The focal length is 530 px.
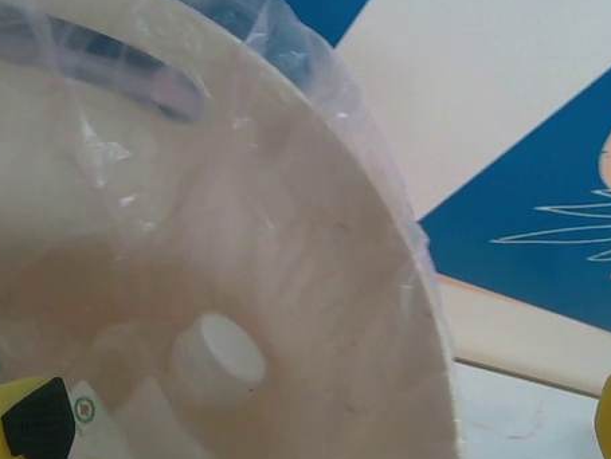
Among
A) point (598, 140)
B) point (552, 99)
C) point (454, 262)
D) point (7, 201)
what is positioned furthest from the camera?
point (454, 262)

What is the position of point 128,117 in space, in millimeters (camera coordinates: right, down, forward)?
(-74, -47, 221)

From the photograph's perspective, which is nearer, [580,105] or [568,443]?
[580,105]

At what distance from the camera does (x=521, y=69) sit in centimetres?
25.8

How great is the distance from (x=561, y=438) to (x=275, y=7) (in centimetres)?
58.2

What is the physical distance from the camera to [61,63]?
20.0cm

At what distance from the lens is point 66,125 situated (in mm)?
221

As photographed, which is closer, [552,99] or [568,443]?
[552,99]

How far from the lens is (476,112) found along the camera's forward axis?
28.4 cm

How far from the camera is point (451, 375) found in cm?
16.4

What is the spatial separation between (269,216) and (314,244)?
0.025 meters

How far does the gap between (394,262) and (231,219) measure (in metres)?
0.081

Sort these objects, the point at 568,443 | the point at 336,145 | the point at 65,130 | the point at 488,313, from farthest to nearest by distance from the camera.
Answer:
the point at 568,443 > the point at 488,313 > the point at 65,130 > the point at 336,145

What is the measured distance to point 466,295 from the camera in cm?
46.0

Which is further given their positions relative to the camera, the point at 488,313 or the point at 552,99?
the point at 488,313

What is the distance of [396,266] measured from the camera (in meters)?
0.182

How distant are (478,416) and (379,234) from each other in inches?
17.03

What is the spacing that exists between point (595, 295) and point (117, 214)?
39.4cm

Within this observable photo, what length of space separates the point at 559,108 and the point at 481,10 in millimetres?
79

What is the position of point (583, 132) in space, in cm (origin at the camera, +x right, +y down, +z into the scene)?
(15.7, -5.5, 29.0)

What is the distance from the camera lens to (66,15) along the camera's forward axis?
0.606 ft

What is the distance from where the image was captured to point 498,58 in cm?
25.4

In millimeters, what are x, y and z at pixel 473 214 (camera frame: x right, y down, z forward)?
(116, -11, 361)
